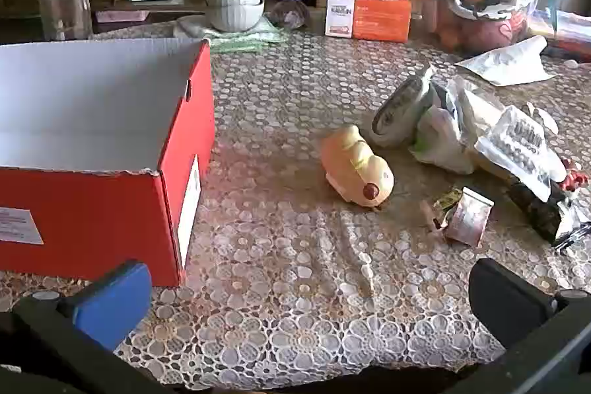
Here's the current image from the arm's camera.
[request] If the small pink packet at (467, 217) were slid straight toward the yellow toy pig, would it move right or left across the image?
[reply] left
[request] If the yellow toy pig were mistakenly moved to exactly where the small pink packet at (467, 217) is, would it shift to the left or right?
[reply] right
